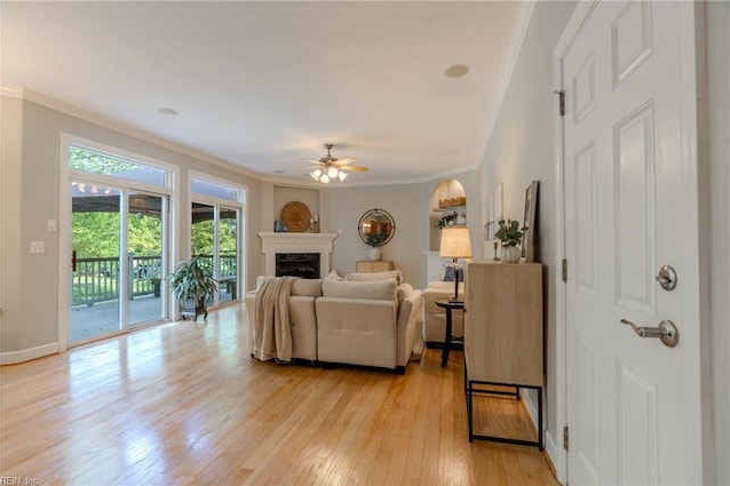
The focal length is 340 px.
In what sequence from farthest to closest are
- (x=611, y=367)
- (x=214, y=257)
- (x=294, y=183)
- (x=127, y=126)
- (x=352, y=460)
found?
(x=294, y=183), (x=214, y=257), (x=127, y=126), (x=352, y=460), (x=611, y=367)

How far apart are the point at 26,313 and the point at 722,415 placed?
5029 mm

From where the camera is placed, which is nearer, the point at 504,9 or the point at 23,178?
the point at 504,9

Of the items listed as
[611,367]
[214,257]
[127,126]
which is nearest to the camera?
[611,367]

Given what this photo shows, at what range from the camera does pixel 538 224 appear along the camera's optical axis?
6.88 ft

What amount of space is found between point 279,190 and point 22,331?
5188 millimetres

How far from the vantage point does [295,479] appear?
1700mm

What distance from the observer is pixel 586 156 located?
140 centimetres

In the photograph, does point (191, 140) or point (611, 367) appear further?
point (191, 140)

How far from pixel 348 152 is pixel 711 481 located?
5403mm

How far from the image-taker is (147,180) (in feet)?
16.0

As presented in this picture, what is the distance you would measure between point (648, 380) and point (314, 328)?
268cm

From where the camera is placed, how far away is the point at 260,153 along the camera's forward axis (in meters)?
5.71

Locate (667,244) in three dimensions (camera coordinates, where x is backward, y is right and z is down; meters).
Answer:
(-0.90, 0.80, 0.00)

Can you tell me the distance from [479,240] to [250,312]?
13.7ft

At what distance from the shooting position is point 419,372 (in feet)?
10.3

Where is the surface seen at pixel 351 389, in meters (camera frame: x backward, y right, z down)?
(-2.78, -0.11, 1.20)

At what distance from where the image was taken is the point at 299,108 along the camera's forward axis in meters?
3.83

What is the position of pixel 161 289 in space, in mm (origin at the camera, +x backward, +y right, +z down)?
(-5223, -3142, 728)

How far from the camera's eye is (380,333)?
120 inches

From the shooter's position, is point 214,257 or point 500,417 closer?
point 500,417

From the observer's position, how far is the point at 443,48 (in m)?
2.66

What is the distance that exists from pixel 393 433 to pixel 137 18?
3.25 metres
